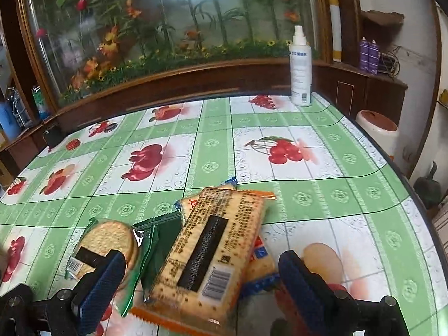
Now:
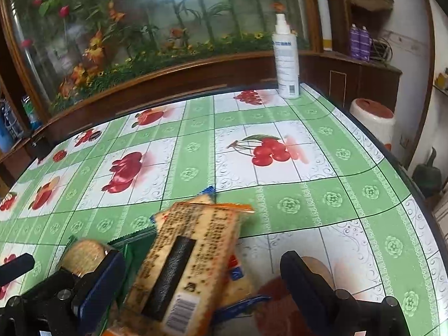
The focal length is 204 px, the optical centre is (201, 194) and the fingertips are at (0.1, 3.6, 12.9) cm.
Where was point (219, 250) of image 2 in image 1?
[249, 228]
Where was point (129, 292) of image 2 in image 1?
[163, 266]
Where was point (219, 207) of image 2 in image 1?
[246, 192]
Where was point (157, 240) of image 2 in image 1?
[190, 219]
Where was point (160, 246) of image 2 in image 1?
[193, 224]
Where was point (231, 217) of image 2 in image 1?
[258, 201]
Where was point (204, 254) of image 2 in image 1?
[236, 231]
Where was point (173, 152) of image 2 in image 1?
[193, 147]
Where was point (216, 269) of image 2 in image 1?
[248, 244]
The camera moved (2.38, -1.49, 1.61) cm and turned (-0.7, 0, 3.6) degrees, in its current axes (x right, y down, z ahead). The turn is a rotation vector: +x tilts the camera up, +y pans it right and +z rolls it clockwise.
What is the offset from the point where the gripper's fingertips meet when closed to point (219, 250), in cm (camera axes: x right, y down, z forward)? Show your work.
Match in image 1: (249, 228)
Lens distortion: small
Corrected for the turn = (249, 228) rotated by (0.7, 0, -3.6) degrees = (251, 222)
Shift in x = 251 - 219 = 32 px
Pixels from centre = 251 - 201 = 50 px
Depth = (focal length * move right - pixels from centre * move ahead) / shift = (204 * 2.38 - 50 * 1.61) / 32 = (485.52 - 80.5) / 32 = 405.02 / 32 = 12.7 cm
Right of the camera = (x - centre x) * depth / focal length = (219 - 201) * 12.7 / 204 = 1.1 cm
Down from the camera = (y - centre y) * depth / focal length = (250 - 194) * 12.7 / 204 = 3.5 cm
Offset = (right, down, depth) - fingertips = (1.1, 3.5, 12.7) - (0.1, 3.6, 12.9) = (1.0, -0.1, -0.2) cm
Between the fingers? yes
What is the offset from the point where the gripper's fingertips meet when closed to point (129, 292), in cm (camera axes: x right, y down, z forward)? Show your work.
Match in image 1: (163, 266)
Lens distortion: too large to triangulate
Depth by eye: about 11.7 cm
Right of the camera: about -4.7 cm
Down from the camera: about 6.4 cm
Offset = (right, down, depth) - fingertips = (-4.7, 6.4, 11.7) - (0.1, 3.6, 12.9) = (-4.8, 2.8, -1.2) cm
Between the fingers? no
